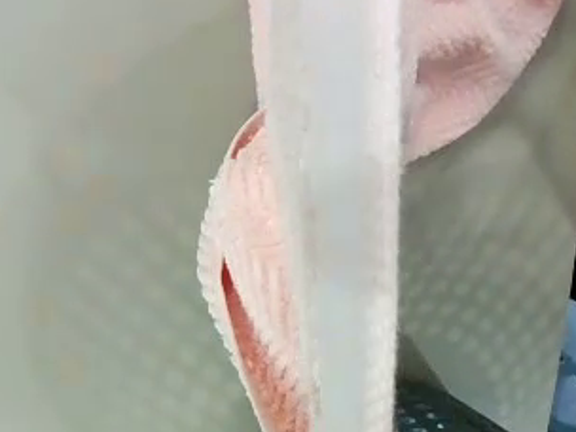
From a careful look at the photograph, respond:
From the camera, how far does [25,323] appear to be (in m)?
0.486

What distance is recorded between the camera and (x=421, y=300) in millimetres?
549

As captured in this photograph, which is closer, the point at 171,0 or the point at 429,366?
the point at 171,0

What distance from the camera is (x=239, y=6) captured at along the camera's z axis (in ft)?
1.576

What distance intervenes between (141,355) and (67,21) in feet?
0.832

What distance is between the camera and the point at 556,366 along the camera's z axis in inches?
23.30

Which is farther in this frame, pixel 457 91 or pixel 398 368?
pixel 398 368

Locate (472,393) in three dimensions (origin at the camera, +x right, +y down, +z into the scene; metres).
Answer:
(0.164, 0.154, 0.576)

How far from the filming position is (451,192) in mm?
539

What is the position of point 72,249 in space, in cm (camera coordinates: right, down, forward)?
(-15.7, 2.2, 48.6)

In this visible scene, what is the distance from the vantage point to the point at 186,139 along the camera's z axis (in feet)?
1.606

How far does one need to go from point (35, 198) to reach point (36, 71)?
91 millimetres

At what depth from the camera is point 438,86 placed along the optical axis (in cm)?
50.4

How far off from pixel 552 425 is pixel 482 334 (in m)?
0.913

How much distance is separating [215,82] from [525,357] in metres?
0.359

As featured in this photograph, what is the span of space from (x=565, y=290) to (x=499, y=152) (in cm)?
14.5

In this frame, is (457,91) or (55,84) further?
(457,91)

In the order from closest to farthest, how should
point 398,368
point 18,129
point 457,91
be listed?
point 18,129 < point 457,91 < point 398,368

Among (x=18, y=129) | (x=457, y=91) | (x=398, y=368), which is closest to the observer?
(x=18, y=129)

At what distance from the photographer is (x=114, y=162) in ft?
1.580

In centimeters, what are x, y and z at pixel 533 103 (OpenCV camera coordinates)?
(20.2, -9.7, 54.1)

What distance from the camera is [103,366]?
50.4 centimetres

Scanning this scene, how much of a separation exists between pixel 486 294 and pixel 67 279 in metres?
0.339
